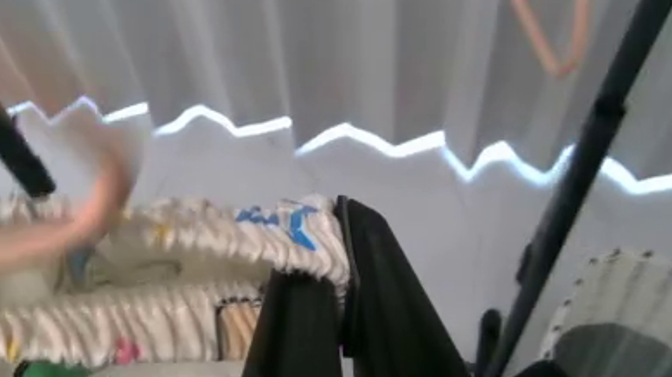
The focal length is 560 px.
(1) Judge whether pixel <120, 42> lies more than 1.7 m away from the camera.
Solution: No.
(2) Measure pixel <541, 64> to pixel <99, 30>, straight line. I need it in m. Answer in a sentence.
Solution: The estimated distance from pixel <99, 30> to pixel <541, 64> is 0.98 m.
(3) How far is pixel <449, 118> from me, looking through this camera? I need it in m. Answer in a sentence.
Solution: Pixel <449, 118> has a depth from the camera of 1.28 m.
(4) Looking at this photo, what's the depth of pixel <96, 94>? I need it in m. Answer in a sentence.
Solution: Pixel <96, 94> sits 1.49 m from the camera.
